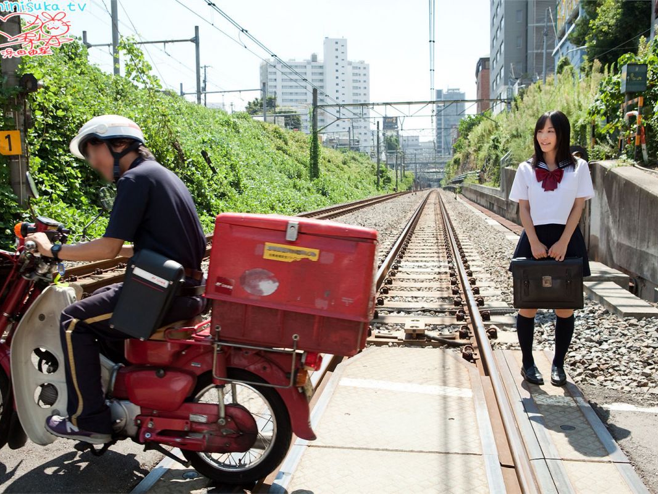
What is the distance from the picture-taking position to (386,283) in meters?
9.48

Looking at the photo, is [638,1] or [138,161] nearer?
[138,161]

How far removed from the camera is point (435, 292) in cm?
894

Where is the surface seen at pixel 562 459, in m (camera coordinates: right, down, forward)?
(1.26, 1.15, 3.61)

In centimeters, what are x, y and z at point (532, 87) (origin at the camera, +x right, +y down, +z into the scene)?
(974, -762, 3183)

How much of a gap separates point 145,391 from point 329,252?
1168 mm

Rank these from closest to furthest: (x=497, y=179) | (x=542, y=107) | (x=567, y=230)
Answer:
(x=567, y=230)
(x=542, y=107)
(x=497, y=179)

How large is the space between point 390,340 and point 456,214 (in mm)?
25575

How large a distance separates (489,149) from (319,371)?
45.0 m

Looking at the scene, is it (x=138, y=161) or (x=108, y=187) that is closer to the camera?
(x=138, y=161)

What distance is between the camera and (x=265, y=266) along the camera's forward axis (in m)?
3.04

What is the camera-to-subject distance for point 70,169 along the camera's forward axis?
1320cm

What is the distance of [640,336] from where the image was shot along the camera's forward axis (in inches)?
240

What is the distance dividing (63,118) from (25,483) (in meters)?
12.1

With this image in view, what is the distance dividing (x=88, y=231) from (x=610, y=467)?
9.81 meters

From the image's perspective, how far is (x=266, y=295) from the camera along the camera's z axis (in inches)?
120

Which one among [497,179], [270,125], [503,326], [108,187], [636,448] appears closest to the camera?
[636,448]

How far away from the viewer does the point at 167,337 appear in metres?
3.19

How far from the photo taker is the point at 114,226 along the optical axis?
2991 mm

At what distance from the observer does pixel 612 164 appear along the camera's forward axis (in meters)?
10.8

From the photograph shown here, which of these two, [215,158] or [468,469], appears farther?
[215,158]

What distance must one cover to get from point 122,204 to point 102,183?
1271 cm

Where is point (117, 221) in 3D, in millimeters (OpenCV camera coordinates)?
(-964, -116, 3001)
